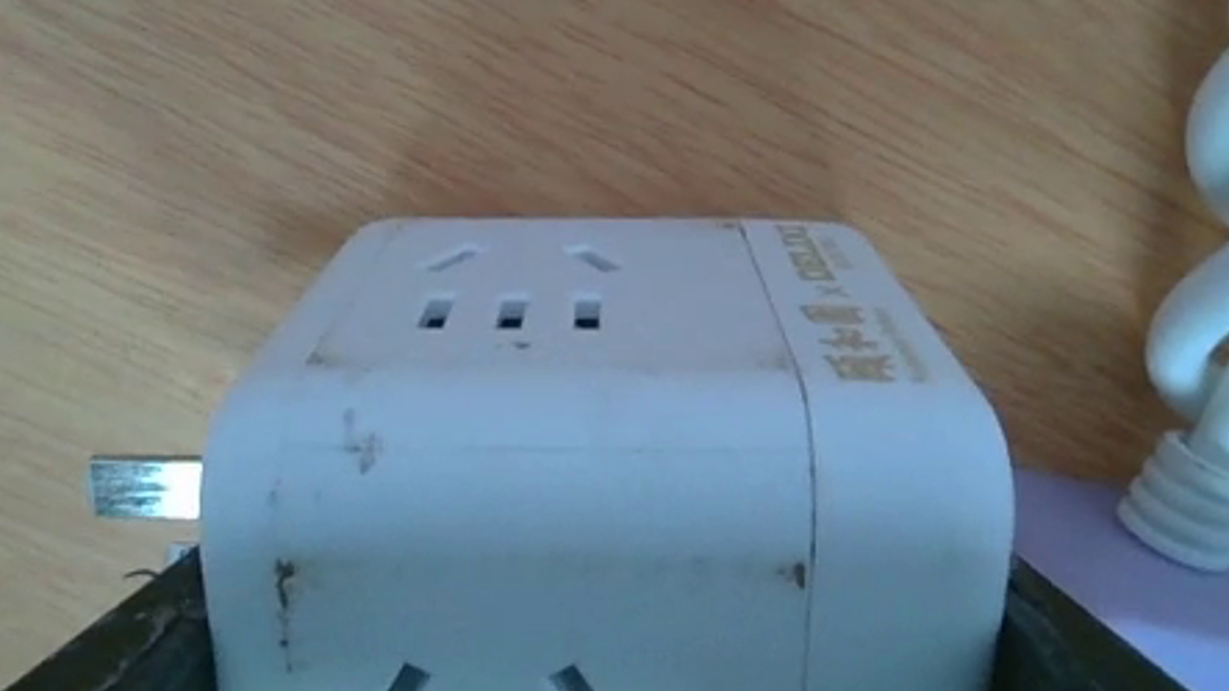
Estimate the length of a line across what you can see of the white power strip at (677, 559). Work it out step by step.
Actual size: about 5.6 cm
Edge pixels: (203, 559), (1008, 559)
Size in the image = 1008 - 203 = 805 px
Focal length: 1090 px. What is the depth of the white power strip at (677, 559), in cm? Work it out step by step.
Distance from the camera = focal length * actual size / size in the image = 1090 * 5.6 / 805 = 7.6 cm
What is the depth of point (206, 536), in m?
0.075
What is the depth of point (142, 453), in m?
0.136
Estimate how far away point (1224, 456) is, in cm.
12.1
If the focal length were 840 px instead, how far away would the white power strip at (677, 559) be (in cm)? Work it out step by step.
Distance from the camera = focal length * actual size / size in the image = 840 * 5.6 / 805 = 5.8 cm
